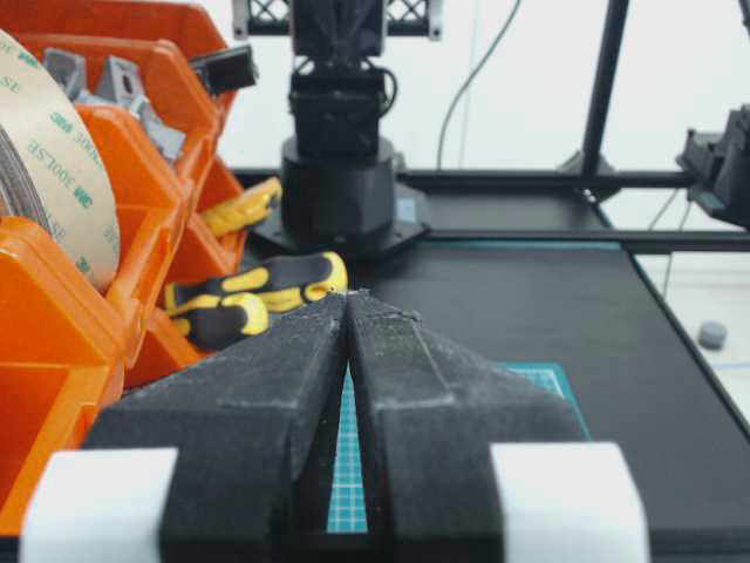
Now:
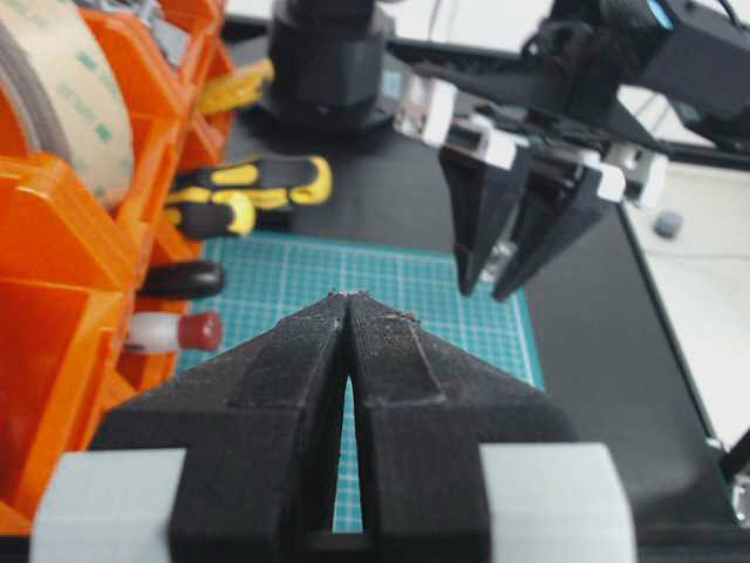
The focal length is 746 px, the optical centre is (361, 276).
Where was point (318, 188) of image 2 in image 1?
[333, 282]
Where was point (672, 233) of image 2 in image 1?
[718, 345]
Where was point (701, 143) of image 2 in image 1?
[727, 229]
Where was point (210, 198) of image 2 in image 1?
[220, 303]
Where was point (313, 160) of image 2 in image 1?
[326, 255]
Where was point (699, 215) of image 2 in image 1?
[742, 323]
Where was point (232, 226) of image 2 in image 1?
[245, 329]
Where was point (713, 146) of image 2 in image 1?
[741, 230]
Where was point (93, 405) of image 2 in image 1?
hidden
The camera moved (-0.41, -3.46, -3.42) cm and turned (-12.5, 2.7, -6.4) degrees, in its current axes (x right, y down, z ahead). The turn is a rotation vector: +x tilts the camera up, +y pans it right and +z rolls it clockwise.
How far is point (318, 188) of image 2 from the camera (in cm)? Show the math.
Match in image 1: (333, 282)
Lens distortion: small
Corrected for the turn = (333, 282) rotated by (12.5, -2.7, 6.4) degrees = (305, 112)
Shift in y = 112 - 188 = -76 px
Pixels from centre = 112 - 276 = -164 px
Depth = (focal length * move down - pixels from centre * move ahead) / shift = (746 * (-3.46) - (-164) * (-3.42)) / (-76) = (-2581.16 - 560.88) / (-76) = -3142.04 / (-76) = 41.3 cm
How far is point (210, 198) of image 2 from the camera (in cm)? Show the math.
Match in image 1: (220, 303)
Lens distortion: small
Corrected for the turn = (220, 303) rotated by (12.5, -2.7, 6.4) degrees = (187, 120)
Shift in y = 120 - 198 = -78 px
Pixels from centre = 120 - 276 = -156 px
Depth = (focal length * move down - pixels from centre * move ahead) / shift = (746 * (-3.46) - (-156) * (-3.42)) / (-78) = (-2581.16 - 533.52) / (-78) = -3114.68 / (-78) = 39.9 cm
